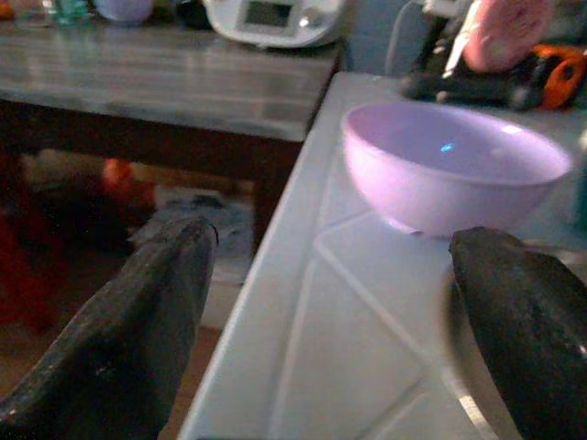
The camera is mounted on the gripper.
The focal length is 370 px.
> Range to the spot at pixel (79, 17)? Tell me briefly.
Its depth is about 81.7 cm.
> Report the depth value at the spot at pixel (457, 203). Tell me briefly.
Close to 17.5 cm.
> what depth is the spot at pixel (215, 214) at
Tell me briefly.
I'd say 98.3 cm.
